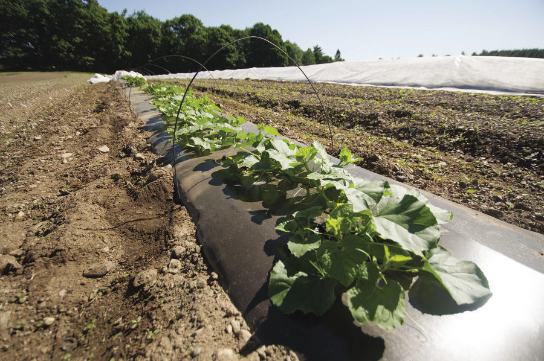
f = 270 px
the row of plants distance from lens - 4.1 feet.
